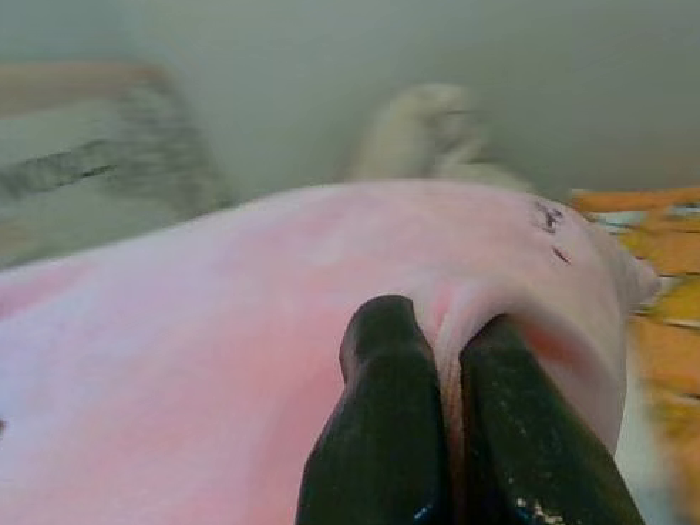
Q1. What is the depth value of pixel <552, 347>?
[1] 73 mm [2] 104 mm
A1. [2]

Q2. How far back from the lens is pixel <279, 356>?
[1] 126 mm [2] 268 mm
A2. [1]

Q3. Tell me the distance from the viewpoint to pixel <53, 121>.
[1] 4583 mm [2] 1001 mm [3] 2142 mm [4] 9809 mm
A3. [2]

Q4. For pixel <29, 90> and pixel <154, 382>, how much farther from the camera is the first?
[1] 1454 mm [2] 858 mm
A4. [2]

Q5. Give me the depth of pixel <155, 194>.
[1] 538 mm [2] 1143 mm
A5. [2]

Q6. Work out how far pixel <53, 121> is from pixel <279, 356>.
[1] 1887 mm [2] 1027 mm
A6. [2]

Q7. Compute the depth of pixel <138, 299> in camera coordinates.
[1] 163 mm [2] 105 mm
A7. [1]

Q8. how far away is pixel <552, 347> from pixel <154, 382>
[1] 84 mm [2] 184 mm
A8. [1]

